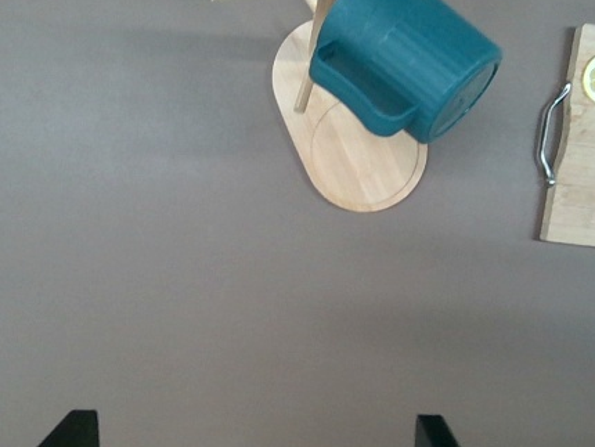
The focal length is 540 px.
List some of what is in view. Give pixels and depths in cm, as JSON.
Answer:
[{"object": "cup", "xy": [404, 49], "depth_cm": 32.8}]

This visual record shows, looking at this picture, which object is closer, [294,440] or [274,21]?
[274,21]

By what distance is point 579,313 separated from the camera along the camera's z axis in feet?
2.062

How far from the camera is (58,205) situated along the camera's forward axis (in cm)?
60.0

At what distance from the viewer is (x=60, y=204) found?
1.969ft

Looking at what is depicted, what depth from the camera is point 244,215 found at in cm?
60.8

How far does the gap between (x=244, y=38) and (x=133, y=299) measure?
0.319 metres

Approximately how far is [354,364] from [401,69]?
393 millimetres

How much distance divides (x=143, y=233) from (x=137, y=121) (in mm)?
125

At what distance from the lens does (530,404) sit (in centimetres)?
63.6

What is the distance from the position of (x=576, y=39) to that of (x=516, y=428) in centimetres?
45.2

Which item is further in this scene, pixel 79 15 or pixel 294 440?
pixel 294 440

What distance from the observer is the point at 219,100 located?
59.7 centimetres

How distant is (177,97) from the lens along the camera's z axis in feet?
1.954

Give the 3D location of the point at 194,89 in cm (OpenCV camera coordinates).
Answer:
(-11.4, -14.8, 59.5)

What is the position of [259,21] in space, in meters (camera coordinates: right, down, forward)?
(-0.042, -0.220, 0.592)

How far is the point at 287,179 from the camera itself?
60.6 cm
